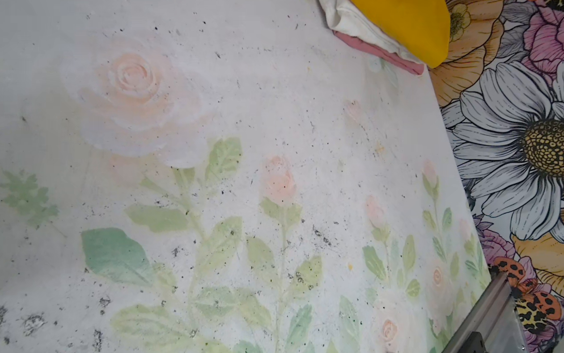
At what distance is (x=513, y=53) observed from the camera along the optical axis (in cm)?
59.7

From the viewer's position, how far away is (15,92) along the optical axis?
0.18 metres

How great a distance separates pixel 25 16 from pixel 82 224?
13.4cm

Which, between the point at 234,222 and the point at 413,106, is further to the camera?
the point at 413,106

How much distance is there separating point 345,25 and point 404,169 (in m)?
0.21

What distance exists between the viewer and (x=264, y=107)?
316 millimetres

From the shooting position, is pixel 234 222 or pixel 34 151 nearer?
pixel 34 151

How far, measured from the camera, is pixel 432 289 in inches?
17.58

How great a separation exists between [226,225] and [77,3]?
0.19 metres

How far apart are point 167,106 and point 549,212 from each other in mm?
692

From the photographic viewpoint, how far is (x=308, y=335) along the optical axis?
0.919ft

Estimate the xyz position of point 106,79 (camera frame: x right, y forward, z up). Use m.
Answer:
(-0.130, 0.221, 0.066)

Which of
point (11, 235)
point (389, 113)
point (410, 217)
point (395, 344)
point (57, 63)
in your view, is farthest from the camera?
point (389, 113)

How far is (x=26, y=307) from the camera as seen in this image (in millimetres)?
158

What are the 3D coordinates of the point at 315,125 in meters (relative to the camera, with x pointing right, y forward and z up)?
(0.037, 0.362, 0.055)

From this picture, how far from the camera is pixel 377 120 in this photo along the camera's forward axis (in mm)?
457

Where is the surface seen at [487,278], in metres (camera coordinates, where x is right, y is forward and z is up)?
(0.391, 0.584, -0.184)

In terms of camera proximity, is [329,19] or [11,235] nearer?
[11,235]

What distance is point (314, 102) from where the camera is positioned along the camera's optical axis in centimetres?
37.1

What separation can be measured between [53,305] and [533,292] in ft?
2.62

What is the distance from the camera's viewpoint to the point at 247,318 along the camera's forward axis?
0.802ft

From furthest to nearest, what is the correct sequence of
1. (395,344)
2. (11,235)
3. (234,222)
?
(395,344)
(234,222)
(11,235)

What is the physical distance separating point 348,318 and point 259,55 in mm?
280
